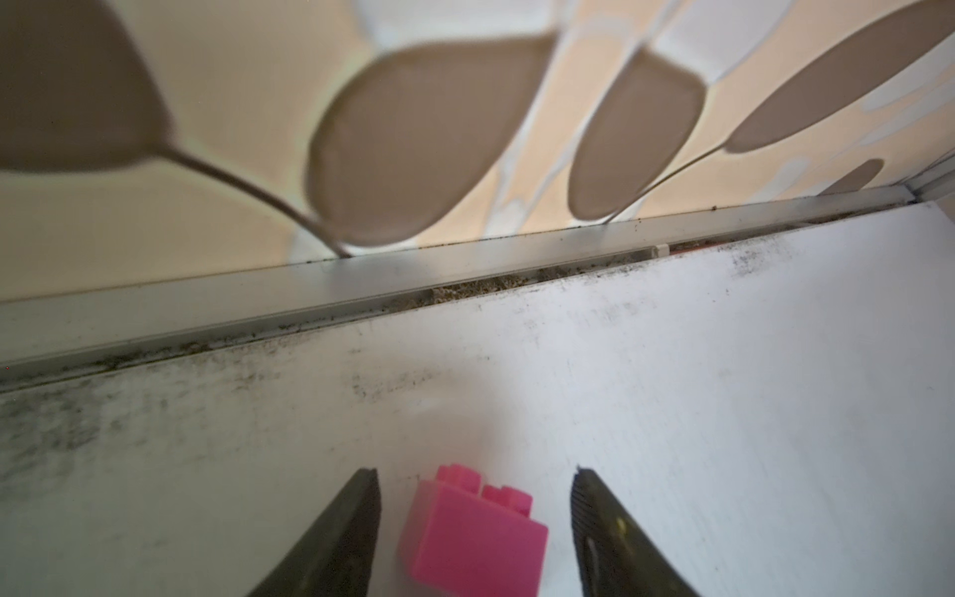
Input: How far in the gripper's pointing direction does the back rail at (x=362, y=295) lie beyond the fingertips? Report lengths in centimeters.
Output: around 6.1 cm
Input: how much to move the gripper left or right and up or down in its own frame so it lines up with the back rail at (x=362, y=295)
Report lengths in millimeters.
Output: left by 47 mm; up by 27 mm
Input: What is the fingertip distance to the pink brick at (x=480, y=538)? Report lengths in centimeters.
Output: around 1.3 cm
